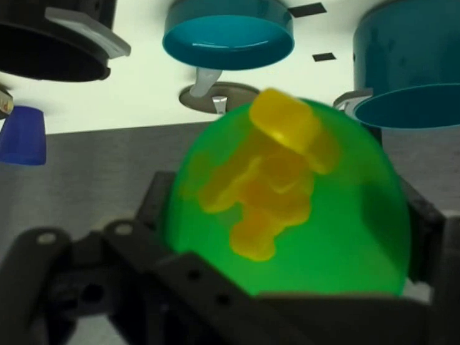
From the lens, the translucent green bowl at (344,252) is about 15 cm away.
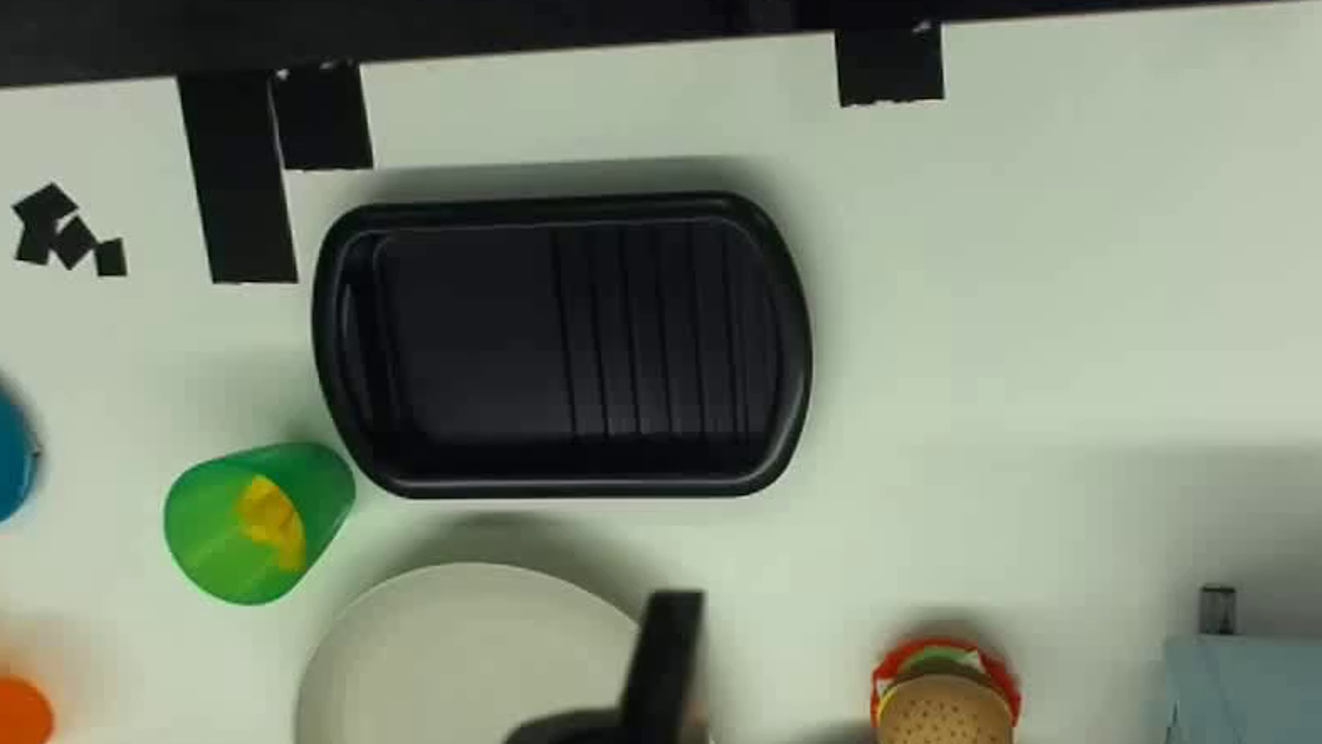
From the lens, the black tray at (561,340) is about 64 cm away.
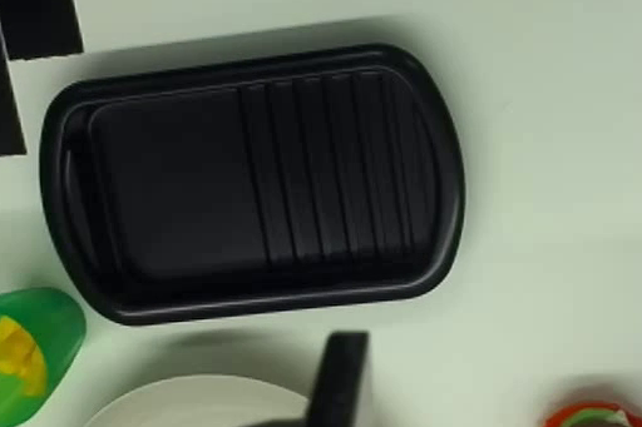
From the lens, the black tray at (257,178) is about 57 cm away.
